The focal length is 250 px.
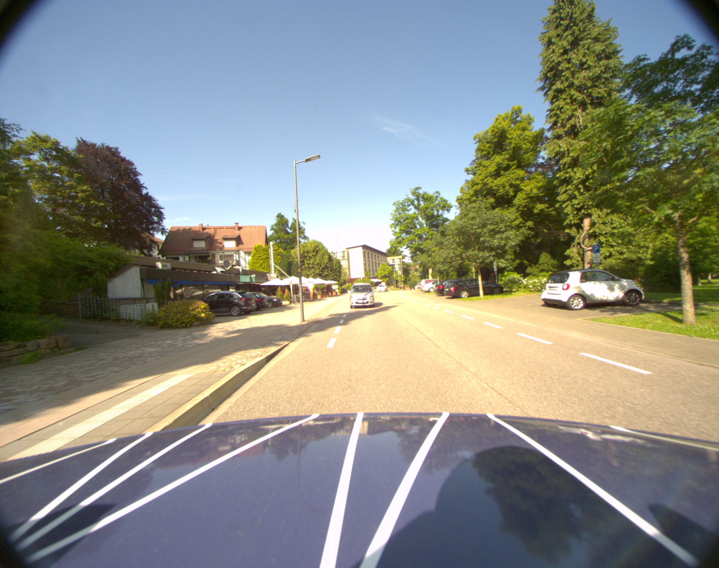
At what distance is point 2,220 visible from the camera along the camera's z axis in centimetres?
635

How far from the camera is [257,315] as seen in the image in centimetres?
1620

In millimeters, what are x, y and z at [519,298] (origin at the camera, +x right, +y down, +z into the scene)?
(10175, 723, 16196)

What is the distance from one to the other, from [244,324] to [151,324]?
3495mm

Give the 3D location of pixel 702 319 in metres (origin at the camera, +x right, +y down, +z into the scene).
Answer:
(9.48, 0.91, 7.00)

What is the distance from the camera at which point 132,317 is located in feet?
36.8

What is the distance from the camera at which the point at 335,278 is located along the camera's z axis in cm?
4798

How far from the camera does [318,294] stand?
1315 inches

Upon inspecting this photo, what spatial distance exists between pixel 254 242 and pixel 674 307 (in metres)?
54.1

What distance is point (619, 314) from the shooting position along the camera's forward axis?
8737 mm

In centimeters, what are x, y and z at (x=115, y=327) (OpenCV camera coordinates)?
(-985, 164, 1014)

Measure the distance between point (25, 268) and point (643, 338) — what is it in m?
15.9

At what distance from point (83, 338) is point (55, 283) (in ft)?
17.2

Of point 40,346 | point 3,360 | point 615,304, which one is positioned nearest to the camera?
point 3,360

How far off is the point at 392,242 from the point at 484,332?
137ft

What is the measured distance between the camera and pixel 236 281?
23656mm

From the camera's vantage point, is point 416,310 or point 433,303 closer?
point 416,310

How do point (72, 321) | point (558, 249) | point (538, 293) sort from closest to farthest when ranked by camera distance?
1. point (72, 321)
2. point (538, 293)
3. point (558, 249)

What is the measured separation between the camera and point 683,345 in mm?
5291

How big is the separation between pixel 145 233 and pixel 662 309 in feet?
208

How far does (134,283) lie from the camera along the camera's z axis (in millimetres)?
13228

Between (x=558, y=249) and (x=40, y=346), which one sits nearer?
(x=40, y=346)

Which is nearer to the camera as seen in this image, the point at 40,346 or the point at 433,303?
the point at 40,346
